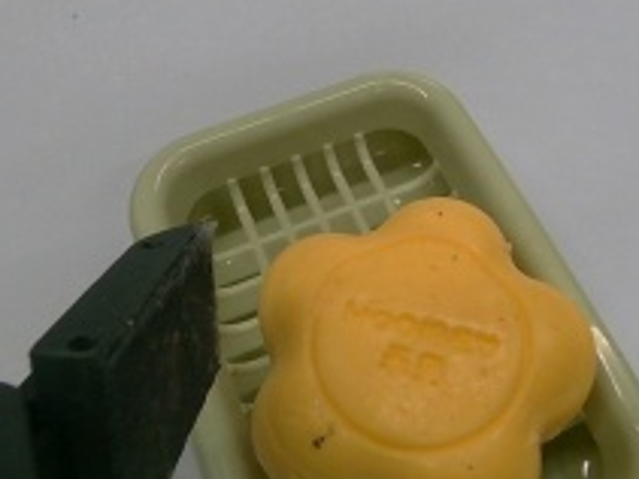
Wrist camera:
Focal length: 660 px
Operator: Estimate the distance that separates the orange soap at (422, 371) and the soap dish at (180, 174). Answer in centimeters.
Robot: Best guess: 8.1 cm.
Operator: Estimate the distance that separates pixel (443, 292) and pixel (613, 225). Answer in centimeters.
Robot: Best guess: 8.6 cm.
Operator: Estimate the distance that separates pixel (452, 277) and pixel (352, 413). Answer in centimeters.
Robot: Best guess: 3.0 cm.
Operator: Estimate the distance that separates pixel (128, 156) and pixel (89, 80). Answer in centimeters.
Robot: Best guess: 3.4 cm.
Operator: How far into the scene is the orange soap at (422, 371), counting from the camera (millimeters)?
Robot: I'd say 110 mm.
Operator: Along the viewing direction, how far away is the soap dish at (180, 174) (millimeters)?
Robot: I'd estimate 160 mm.
